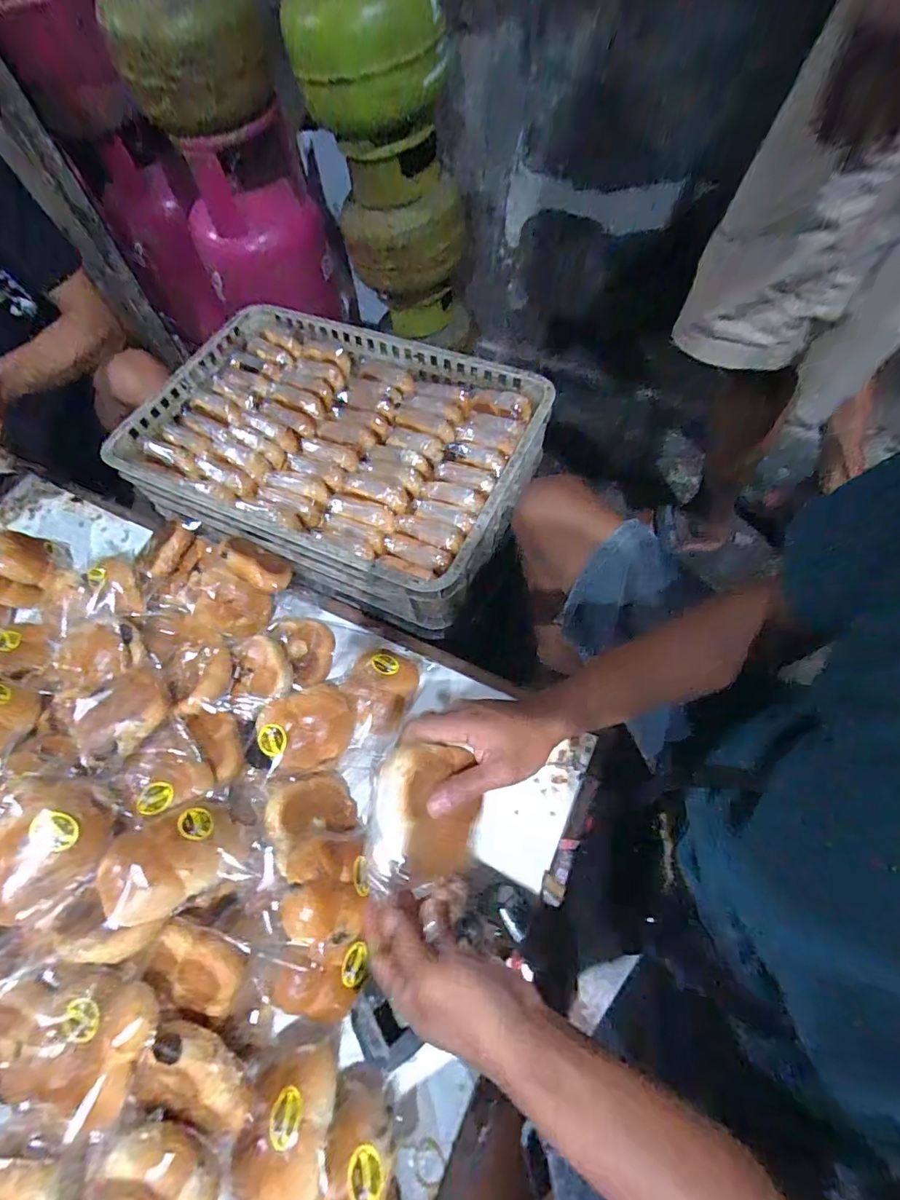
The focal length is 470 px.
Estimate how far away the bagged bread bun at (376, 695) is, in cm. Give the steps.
Edge pixels: (398, 653), (360, 725)
Physical span ≈ 11.7 cm
Span in the image = √((398 − 360)² + (725 − 653)²) = 81 px
Distance = focal length × physical span / span in the image = 470 × 11.7 / 81 = 67.9 cm
